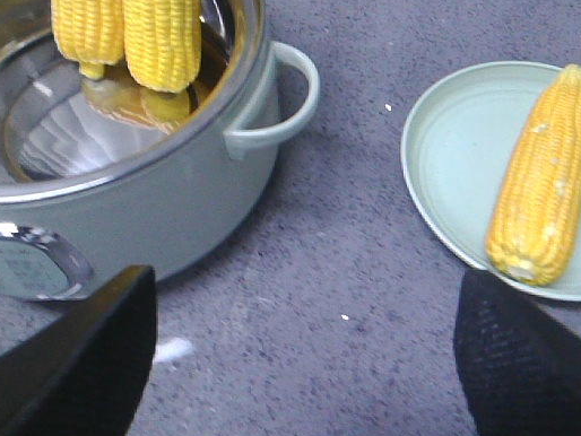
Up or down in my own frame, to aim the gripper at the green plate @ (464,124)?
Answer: Go down.
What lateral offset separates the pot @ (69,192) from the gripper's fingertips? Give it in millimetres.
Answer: About 109 millimetres to the left, I think.
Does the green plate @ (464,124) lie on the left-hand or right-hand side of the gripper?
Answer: Right, as far as I can tell.
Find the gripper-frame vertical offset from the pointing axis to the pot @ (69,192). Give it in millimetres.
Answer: It's 31 millimetres down.
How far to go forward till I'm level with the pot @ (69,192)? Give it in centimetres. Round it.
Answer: Approximately 14 centimetres.
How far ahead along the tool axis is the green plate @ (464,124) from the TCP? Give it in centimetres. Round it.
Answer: About 32 centimetres, forward only.
